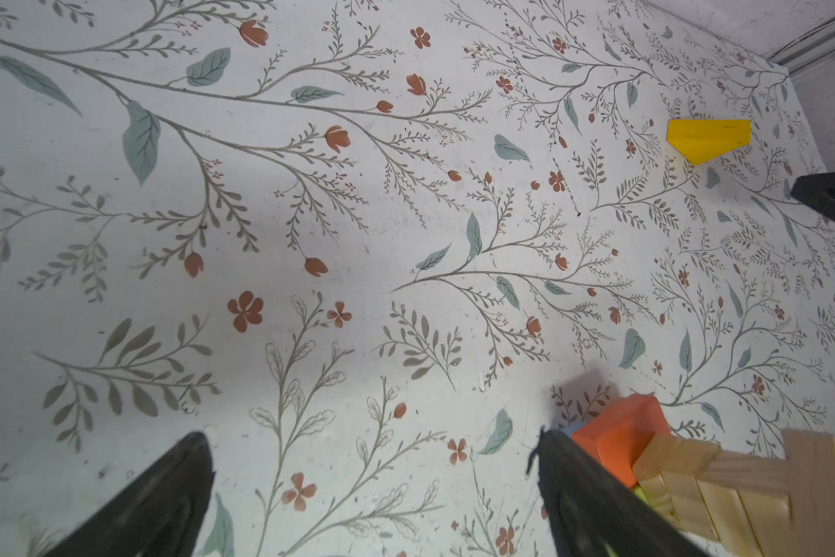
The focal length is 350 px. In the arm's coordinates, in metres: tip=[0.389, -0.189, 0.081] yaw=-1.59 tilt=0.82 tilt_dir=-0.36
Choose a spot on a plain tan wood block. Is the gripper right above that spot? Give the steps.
Plain tan wood block: pixel (693, 455)
Spot straight below the gripper: (318, 417)
Offset right in the image ≈ 0.180 m
Offset up in the image ≈ -0.020 m
Image right, in the arm's axes = (cos(yaw), sin(yaw)) = (cos(-1.59), sin(-1.59)) = (-0.019, -1.000)
Image up, in the arm's axes = (-sin(yaw), cos(yaw)) = (1.000, -0.019)
Move = offset right · image right + offset up · image up = 0.180 · (-0.019, -1.000) + (-0.020) · (1.000, -0.019) = (-0.023, -0.180) m
Target = tip + move = (0.389, -0.189) + (-0.023, -0.180) = (0.366, -0.369) m
Length of the move = √((-0.023)² + (-0.180)²) = 0.181 m
Lined up (within 0.02 m)? 0.181 ≥ 0.02, so no
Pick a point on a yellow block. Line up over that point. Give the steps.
Yellow block: pixel (703, 140)
Spot straight below the gripper: (318, 417)
Offset right in the image ≈ 0.348 m
Offset up in the image ≈ 0.210 m
Image right, in the arm's axes = (cos(yaw), sin(yaw)) = (cos(-1.59), sin(-1.59)) = (-0.019, -1.000)
Image up, in the arm's axes = (-sin(yaw), cos(yaw)) = (1.000, -0.019)
Move = offset right · image right + offset up · image up = 0.348 · (-0.019, -1.000) + 0.210 · (1.000, -0.019) = (0.203, -0.352) m
Target = tip + move = (0.389, -0.189) + (0.203, -0.352) = (0.592, -0.541) m
Length of the move = √(0.203² + (-0.352)²) = 0.406 m
Lined up before moving (within 0.02 m)? 0.406 ≥ 0.02, so no
